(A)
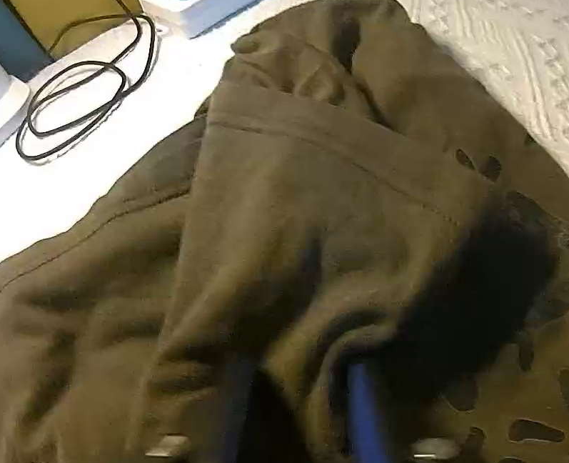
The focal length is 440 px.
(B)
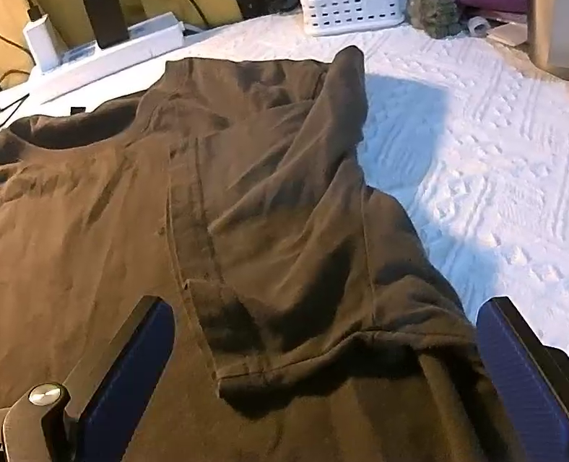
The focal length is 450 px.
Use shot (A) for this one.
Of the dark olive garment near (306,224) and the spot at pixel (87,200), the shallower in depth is the dark olive garment near (306,224).
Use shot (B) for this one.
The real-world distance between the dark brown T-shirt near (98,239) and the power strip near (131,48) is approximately 10.9 inches.
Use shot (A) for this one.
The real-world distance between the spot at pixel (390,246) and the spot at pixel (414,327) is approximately 1.0 inches.
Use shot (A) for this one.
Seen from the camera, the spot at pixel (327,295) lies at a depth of 4.6 inches.
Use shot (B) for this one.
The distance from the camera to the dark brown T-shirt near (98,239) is 10.0 inches.
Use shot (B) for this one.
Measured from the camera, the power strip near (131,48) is 17.1 inches away.
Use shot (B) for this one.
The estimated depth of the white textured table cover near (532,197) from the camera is 8.2 inches.
